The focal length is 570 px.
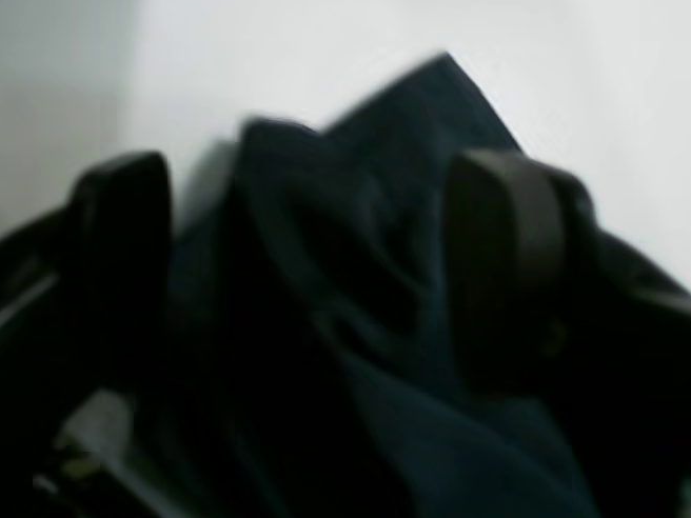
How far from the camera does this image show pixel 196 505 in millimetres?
152

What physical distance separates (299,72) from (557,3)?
14.3 centimetres

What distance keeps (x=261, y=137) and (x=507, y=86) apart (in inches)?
4.65

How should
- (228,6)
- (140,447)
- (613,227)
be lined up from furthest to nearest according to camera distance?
1. (613,227)
2. (228,6)
3. (140,447)

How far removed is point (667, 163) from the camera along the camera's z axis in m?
0.276

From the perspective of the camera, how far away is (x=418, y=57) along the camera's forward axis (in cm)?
23.1

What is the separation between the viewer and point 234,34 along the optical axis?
0.200 meters

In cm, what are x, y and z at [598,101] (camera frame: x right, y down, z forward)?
(11.7, -7.3, 26.7)

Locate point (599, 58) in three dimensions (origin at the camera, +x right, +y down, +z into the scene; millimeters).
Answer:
(121, -96, 273)

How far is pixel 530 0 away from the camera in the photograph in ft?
0.864

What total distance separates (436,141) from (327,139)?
0.047m

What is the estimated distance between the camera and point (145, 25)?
188mm

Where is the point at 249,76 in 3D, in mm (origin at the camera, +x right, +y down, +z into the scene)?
(-35, -65, 199)

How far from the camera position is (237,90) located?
19.6 cm

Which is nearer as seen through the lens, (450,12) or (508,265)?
(508,265)

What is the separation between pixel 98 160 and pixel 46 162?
15 mm

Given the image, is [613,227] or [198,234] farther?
[613,227]

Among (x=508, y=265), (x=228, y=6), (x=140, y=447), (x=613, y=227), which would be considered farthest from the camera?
(x=613, y=227)

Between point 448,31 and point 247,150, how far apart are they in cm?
11.2

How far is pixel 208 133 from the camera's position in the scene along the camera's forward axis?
0.621 ft

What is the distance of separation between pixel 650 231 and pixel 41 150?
248 millimetres

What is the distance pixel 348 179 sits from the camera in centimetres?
18.4

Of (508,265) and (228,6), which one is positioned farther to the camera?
(228,6)
